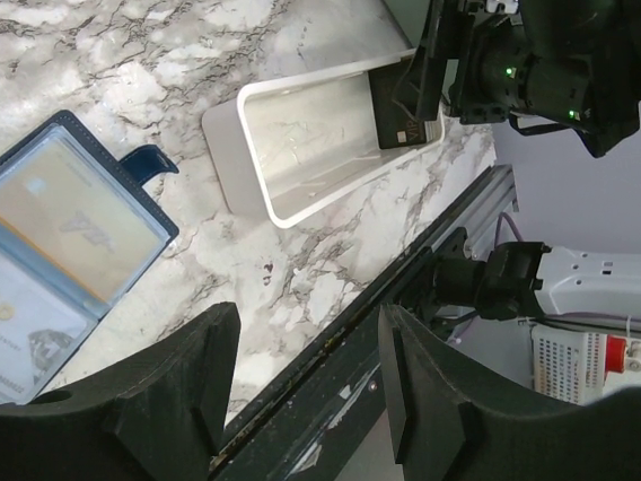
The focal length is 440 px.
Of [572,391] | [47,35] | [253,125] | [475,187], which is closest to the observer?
[47,35]

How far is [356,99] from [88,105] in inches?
10.41

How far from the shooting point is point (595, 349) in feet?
2.907

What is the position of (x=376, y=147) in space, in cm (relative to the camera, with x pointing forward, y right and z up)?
(48.9, 6.1, 10.2)

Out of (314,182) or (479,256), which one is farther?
(479,256)

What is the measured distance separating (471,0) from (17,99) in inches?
12.12

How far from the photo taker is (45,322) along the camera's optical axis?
251 millimetres

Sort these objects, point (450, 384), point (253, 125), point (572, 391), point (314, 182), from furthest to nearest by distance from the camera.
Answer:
point (572, 391)
point (314, 182)
point (253, 125)
point (450, 384)

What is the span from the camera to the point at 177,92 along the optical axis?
0.320 metres

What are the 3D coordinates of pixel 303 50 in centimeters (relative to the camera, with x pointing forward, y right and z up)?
(41.0, -1.6, 17.3)

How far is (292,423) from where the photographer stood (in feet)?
1.371

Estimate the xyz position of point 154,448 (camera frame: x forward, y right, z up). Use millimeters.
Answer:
(80, -31, -38)

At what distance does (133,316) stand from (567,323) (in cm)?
81.7

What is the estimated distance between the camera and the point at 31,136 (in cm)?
25.1

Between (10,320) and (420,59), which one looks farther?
(420,59)

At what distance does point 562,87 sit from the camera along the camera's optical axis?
0.284m

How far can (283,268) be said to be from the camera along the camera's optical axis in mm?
401

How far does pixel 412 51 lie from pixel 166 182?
272 mm

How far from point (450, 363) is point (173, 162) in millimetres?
275

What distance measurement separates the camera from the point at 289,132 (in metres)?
0.394

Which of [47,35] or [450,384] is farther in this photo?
[47,35]

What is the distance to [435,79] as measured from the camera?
0.367 meters

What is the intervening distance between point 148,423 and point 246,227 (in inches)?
11.67
